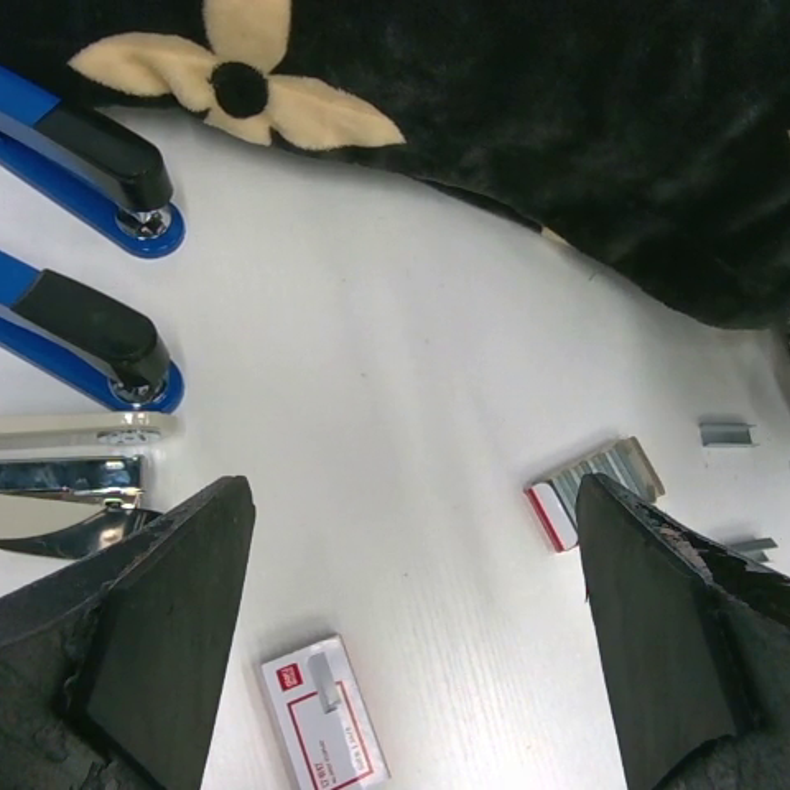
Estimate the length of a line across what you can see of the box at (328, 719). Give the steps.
Physical span ≈ 3.8 cm
Edge pixels: (282, 737), (364, 707)
Apparent span = √((364 − 282)² + (737 − 707)²) = 87 px
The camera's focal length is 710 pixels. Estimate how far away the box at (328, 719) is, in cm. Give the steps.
Distance from the camera = focal length × physical span / apparent span = 710 × 3.8 / 87 = 31.0 cm
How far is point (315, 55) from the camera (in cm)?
34.8
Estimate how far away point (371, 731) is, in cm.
32.5
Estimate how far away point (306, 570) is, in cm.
35.2
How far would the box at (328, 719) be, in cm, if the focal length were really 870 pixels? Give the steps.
Distance from the camera = focal length × physical span / apparent span = 870 × 3.8 / 87 = 38.0 cm
